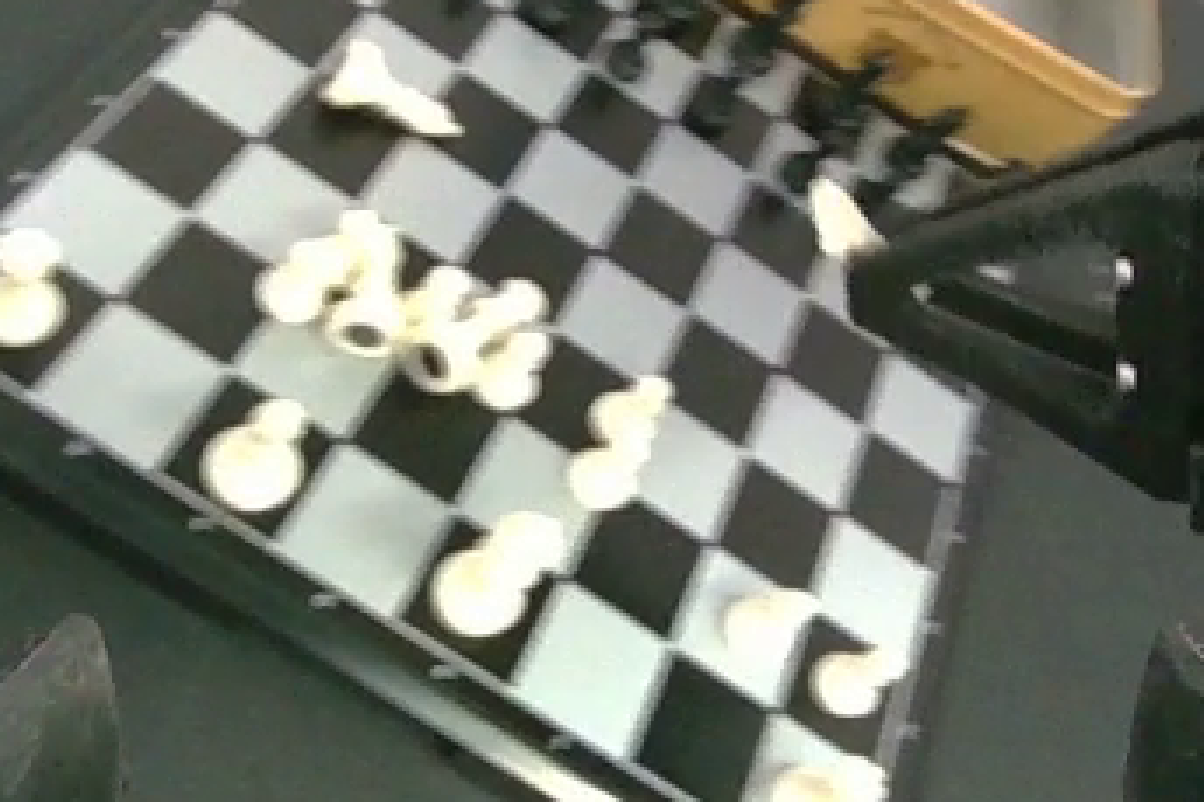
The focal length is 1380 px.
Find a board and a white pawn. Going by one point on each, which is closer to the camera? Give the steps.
Board: at (813, 464), depth: about 38.7 cm
White pawn: at (12, 306), depth: about 30.3 cm
Depths: 30.3 < 38.7
Closer to the camera: white pawn
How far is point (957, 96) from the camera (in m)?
0.506
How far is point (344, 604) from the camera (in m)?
0.306
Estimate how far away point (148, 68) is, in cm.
36.2
